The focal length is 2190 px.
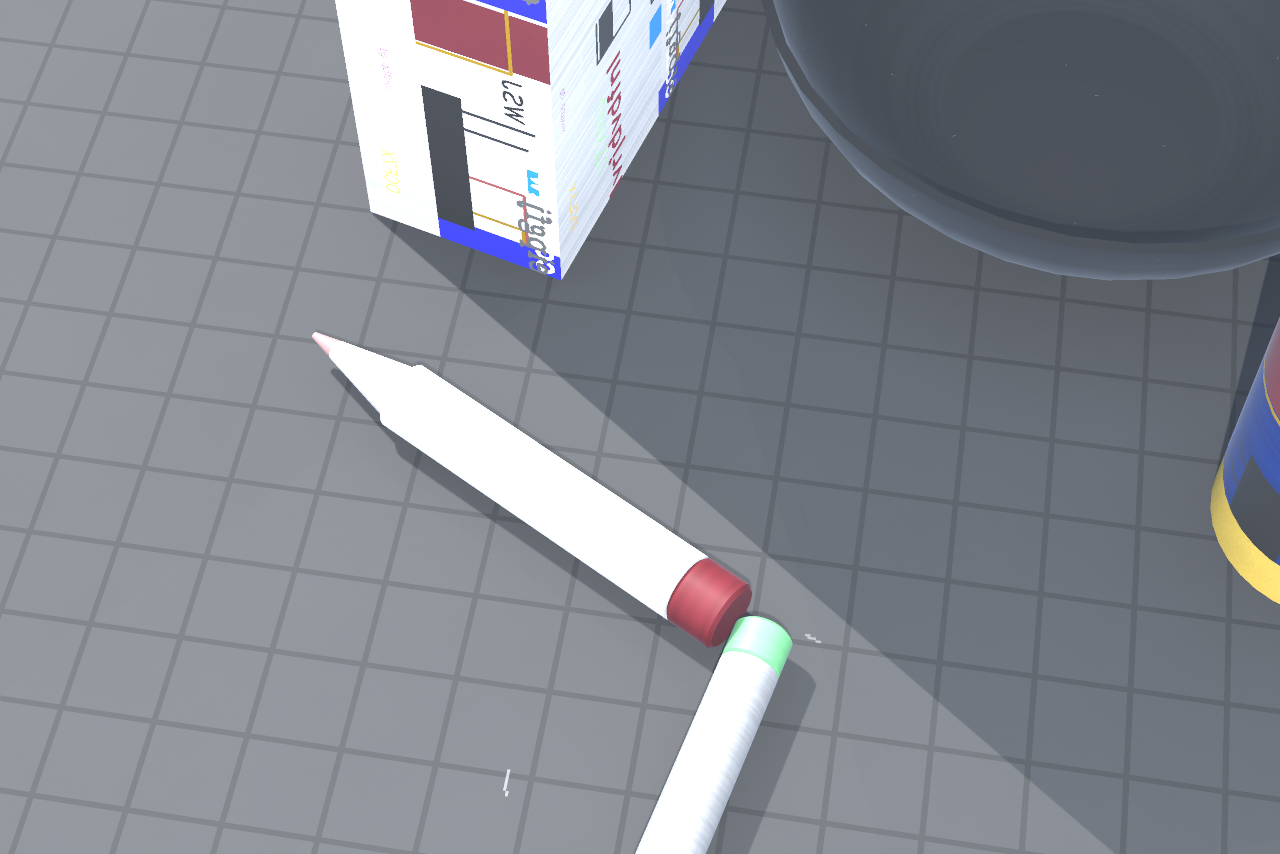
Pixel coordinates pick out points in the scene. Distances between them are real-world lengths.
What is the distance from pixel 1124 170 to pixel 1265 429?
0.421 feet

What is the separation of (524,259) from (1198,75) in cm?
20.5

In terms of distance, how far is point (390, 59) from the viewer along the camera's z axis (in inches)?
21.83

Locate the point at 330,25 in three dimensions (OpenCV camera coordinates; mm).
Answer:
(-92, -120, 655)

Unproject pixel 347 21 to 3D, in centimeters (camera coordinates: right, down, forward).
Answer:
(-7.3, -10.2, 55.0)

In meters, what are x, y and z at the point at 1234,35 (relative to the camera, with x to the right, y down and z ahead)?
(0.174, -0.114, 0.641)

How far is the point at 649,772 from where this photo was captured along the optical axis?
1.709 ft

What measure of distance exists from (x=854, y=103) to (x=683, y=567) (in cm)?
15.7

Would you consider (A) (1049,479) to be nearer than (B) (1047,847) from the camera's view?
No

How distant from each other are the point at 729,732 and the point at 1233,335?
187 mm

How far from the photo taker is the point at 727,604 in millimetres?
525

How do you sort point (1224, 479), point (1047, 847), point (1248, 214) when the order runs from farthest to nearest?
point (1248, 214) → point (1224, 479) → point (1047, 847)

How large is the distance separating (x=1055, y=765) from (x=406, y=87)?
234mm

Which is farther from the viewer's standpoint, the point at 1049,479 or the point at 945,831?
the point at 1049,479

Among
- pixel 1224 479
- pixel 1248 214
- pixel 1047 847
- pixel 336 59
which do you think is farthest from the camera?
pixel 336 59

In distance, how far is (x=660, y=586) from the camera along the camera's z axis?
53.1 cm

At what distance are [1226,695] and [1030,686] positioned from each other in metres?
0.047

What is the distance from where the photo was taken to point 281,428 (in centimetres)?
57.5

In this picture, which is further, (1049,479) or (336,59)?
(336,59)

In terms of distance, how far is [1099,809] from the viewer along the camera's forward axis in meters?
0.515

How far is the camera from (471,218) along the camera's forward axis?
0.596 metres

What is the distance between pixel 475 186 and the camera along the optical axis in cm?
58.3

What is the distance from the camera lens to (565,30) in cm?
53.1
